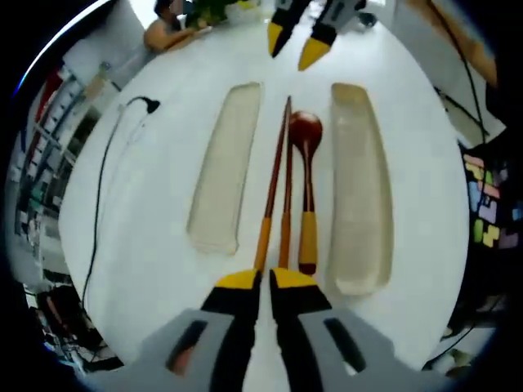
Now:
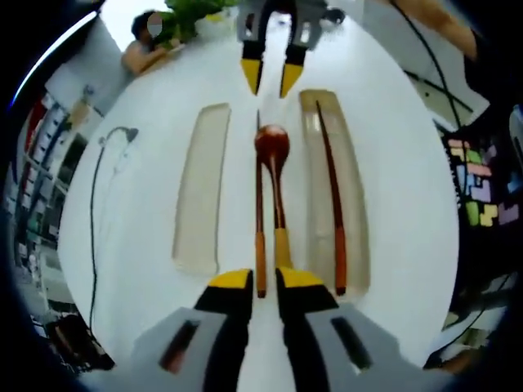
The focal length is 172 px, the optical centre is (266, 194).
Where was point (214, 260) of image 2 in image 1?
[234, 238]
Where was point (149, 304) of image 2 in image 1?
[154, 281]
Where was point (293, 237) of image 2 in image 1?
[319, 223]
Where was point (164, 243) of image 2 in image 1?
[179, 218]
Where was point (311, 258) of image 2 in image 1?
[334, 247]
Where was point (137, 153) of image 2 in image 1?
[157, 124]
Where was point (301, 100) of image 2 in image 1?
[333, 93]
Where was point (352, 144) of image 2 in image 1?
[380, 141]
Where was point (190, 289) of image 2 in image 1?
[203, 268]
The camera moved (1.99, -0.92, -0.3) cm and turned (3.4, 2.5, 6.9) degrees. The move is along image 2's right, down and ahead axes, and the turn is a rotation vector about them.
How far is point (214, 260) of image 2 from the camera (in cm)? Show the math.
In image 1: (234, 238)
Lens distortion: too large to triangulate
Depth by eye: about 15.6 cm
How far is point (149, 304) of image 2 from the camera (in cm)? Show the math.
In image 1: (154, 281)
Lens distortion: too large to triangulate
Depth by eye: about 14.7 cm
